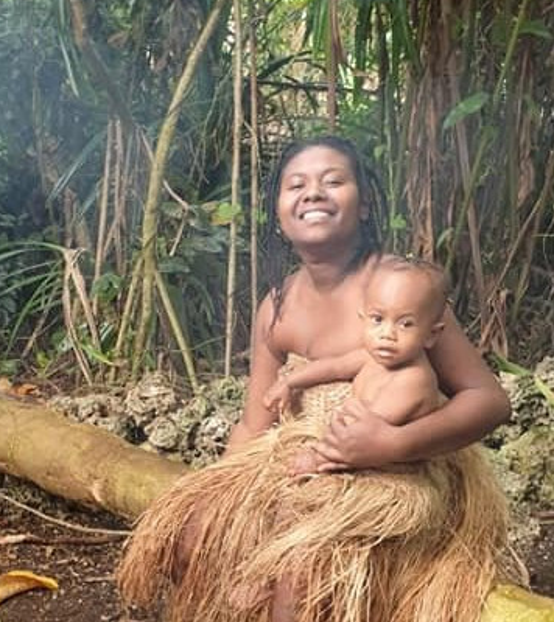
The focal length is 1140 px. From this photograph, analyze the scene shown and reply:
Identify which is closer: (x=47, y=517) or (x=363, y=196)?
(x=363, y=196)

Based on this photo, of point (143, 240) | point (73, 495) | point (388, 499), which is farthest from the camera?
point (143, 240)

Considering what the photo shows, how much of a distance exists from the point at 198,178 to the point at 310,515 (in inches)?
91.9

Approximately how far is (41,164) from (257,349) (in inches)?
87.3

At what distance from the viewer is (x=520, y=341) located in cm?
389

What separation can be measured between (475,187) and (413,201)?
0.64ft

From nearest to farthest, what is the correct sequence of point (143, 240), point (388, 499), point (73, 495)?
point (388, 499), point (73, 495), point (143, 240)

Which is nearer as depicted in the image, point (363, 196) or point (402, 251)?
point (363, 196)

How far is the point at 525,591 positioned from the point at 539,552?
1081 mm

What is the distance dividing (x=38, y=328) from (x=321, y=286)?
6.86 ft

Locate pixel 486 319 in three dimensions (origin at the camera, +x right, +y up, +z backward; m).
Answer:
(0.65, -0.03, -3.67)

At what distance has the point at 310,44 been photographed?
15.1ft

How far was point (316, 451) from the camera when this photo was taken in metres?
2.09

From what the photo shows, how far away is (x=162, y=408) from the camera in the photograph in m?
3.52

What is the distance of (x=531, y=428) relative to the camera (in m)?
3.51

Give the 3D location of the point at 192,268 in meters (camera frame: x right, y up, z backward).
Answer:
(-0.30, 0.15, -3.99)

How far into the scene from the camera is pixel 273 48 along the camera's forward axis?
4576mm

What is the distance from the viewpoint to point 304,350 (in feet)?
7.49

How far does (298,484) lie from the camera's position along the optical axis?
2.11 m

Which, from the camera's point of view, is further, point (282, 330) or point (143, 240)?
point (143, 240)

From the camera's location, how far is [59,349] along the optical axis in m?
3.99

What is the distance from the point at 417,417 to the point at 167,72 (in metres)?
2.47

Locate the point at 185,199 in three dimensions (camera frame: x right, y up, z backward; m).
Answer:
(-0.33, 0.40, -4.11)
